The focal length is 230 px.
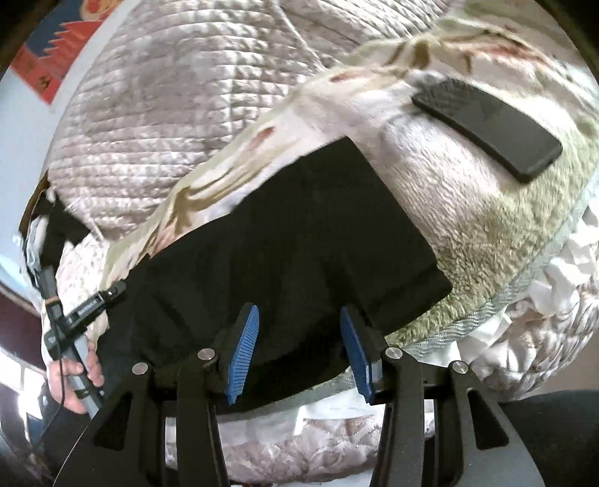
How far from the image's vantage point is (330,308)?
0.129 metres

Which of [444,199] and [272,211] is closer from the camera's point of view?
[444,199]

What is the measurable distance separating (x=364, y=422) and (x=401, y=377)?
0.093 m

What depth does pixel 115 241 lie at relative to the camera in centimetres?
56.6

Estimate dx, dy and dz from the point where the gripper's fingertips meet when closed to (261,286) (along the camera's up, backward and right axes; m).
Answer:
(0.012, -0.030, -0.027)

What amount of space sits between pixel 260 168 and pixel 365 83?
0.202m

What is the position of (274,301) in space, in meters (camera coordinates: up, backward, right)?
(-0.032, -0.147, -0.015)

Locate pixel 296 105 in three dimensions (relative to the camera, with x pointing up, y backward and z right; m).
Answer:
(0.247, -0.335, -0.002)

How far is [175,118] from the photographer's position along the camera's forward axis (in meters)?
0.413

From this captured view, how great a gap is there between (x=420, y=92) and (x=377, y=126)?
73 millimetres

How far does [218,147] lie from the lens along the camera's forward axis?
1.573ft

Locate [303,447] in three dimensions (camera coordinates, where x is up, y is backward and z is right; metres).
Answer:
(-0.146, -0.125, 0.004)

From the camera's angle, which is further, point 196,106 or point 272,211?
point 196,106

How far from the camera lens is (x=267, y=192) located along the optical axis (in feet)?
0.718

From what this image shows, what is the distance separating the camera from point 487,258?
104 mm

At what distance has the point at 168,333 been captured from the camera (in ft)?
0.576

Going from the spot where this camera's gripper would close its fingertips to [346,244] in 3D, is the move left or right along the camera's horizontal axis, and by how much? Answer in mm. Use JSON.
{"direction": "right", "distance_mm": 30}

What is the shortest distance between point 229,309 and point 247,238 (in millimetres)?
64

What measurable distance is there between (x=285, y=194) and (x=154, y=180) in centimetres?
47.8

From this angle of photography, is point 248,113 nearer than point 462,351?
No

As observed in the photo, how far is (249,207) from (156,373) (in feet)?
0.589

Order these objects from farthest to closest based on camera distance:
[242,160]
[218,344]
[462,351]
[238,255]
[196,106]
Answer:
[196,106] → [242,160] → [238,255] → [462,351] → [218,344]

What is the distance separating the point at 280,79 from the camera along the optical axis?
0.407 meters

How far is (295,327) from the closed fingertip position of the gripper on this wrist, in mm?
9

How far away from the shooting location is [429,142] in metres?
0.156

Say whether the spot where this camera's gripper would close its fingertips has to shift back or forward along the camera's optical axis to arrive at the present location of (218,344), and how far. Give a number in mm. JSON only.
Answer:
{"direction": "back", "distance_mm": 48}

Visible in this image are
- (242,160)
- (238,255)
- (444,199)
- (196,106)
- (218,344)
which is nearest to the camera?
(218,344)
